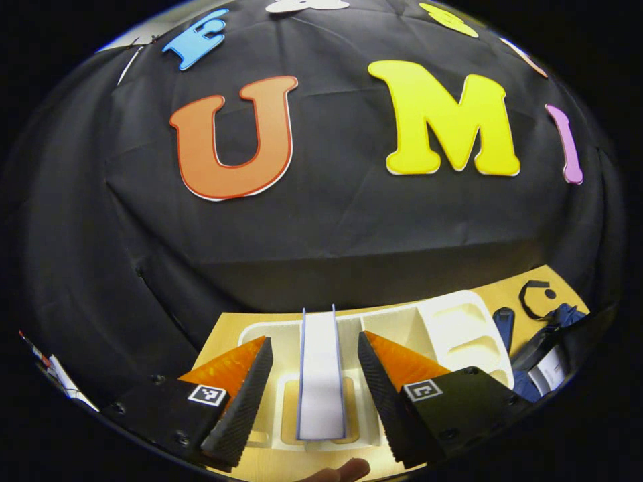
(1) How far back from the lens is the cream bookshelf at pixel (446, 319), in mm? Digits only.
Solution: 230
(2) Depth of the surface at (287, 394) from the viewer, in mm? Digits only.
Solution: 266
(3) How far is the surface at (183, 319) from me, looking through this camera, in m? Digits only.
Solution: 0.539
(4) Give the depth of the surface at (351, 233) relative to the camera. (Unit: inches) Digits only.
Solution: 15.9
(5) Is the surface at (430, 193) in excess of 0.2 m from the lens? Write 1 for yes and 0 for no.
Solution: 1
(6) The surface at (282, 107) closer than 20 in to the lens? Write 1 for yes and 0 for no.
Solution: 1
